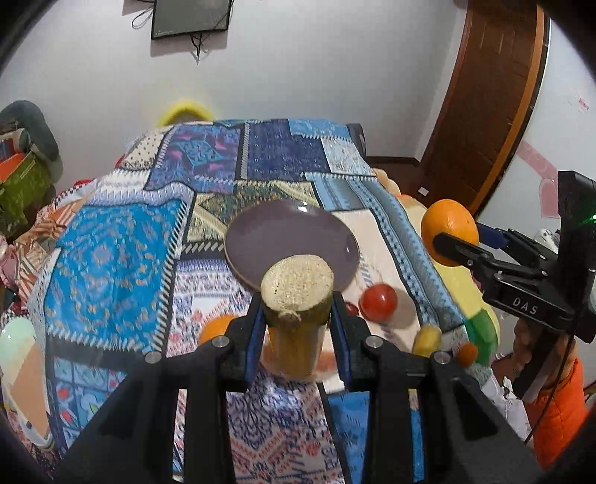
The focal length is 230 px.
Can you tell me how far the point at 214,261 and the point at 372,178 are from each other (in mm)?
430

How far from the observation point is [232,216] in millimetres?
378

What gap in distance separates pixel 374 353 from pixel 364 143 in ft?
5.269

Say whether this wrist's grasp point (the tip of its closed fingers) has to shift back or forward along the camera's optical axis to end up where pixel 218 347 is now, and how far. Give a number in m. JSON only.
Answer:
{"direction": "back", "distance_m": 0.059}

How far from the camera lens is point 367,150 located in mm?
1785

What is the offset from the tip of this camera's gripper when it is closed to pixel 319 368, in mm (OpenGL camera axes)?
(22, -94, -74)

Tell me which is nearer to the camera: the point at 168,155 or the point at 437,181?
the point at 168,155

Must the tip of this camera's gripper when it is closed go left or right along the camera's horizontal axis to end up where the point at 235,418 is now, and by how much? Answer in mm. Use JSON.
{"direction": "left", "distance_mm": 61}

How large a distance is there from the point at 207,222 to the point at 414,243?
0.365m

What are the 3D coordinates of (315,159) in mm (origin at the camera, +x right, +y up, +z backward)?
(42, 200, -543)

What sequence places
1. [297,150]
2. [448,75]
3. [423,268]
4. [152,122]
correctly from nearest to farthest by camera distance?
[423,268] → [297,150] → [152,122] → [448,75]

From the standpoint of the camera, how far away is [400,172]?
6.295ft

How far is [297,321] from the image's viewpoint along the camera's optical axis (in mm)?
93

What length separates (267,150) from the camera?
0.539 metres

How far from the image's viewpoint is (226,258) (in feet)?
0.996

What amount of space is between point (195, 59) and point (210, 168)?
944 millimetres

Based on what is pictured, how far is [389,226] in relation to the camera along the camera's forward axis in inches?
16.12

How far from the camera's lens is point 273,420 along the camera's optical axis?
0.171 m

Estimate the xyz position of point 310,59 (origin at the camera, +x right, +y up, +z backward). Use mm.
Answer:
(71, 1079, -1057)

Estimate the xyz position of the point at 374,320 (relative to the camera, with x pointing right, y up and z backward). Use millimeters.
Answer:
(98, -103, -270)

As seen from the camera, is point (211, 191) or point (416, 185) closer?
point (211, 191)

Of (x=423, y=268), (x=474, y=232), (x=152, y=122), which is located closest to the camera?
(x=474, y=232)

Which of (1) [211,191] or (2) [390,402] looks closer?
(2) [390,402]

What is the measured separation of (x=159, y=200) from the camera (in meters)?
0.354

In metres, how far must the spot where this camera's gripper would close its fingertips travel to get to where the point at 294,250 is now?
0.202

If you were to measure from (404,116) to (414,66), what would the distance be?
18.98 inches

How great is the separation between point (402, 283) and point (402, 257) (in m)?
0.054
